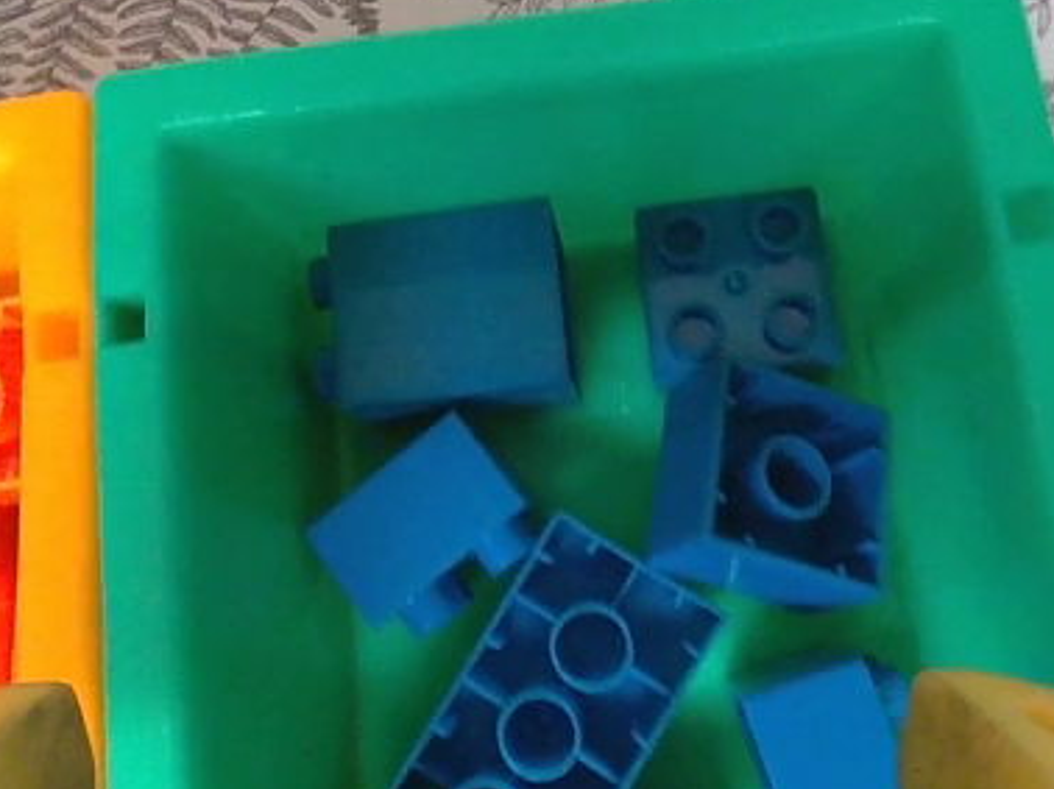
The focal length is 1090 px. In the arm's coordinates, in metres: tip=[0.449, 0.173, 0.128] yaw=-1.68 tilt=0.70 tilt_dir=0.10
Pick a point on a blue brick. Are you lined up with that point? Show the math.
Blue brick: pixel (525, 762)
Spot straight below the gripper: (584, 664)
Gap right in the image: about -0.010 m
Gap up in the image: about -0.015 m
Image right, in the arm's axes = (cos(yaw), sin(yaw)) = (cos(-1.68), sin(-1.68)) = (-0.109, -0.994)
Image up, in the arm's axes = (-sin(yaw), cos(yaw)) = (0.994, -0.109)
Move = gap right * image right + gap up * image up = -0.010 * (-0.109, -0.994) + (-0.015) * (0.994, -0.109) = (-0.014, 0.012) m
Goal = tip + move = (0.449, 0.173) + (-0.014, 0.012) = (0.435, 0.185) m
Length of the move = sqrt((-0.014)^2 + 0.012^2) = 0.018 m
Lined up (within 0.02 m)? 0.018 < 0.02, so yes
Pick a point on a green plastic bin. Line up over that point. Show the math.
Green plastic bin: pixel (874, 85)
Spot straight below the gripper: (584, 664)
Gap right in the image: about 0.045 m
Gap up in the image: about 0.075 m
Image right, in the arm's axes = (cos(yaw), sin(yaw)) = (cos(-1.68), sin(-1.68)) = (-0.109, -0.994)
Image up, in the arm's axes = (-sin(yaw), cos(yaw)) = (0.994, -0.109)
Move = gap right * image right + gap up * image up = 0.045 * (-0.109, -0.994) + 0.075 * (0.994, -0.109) = (0.070, -0.053) m
Goal = tip + move = (0.449, 0.173) + (0.070, -0.053) = (0.519, 0.120) m
Length of the move = sqrt(0.070^2 + (-0.053)^2) = 0.088 m
Lined up to begin with (within 0.02 m)? 0.088 >= 0.02, so no
